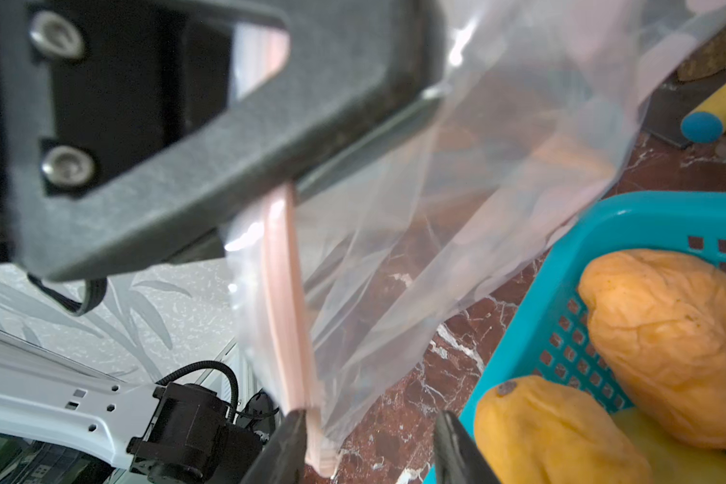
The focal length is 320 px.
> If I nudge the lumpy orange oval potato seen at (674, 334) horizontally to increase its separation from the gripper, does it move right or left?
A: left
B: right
B: right
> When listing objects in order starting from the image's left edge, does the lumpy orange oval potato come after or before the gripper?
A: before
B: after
B: after
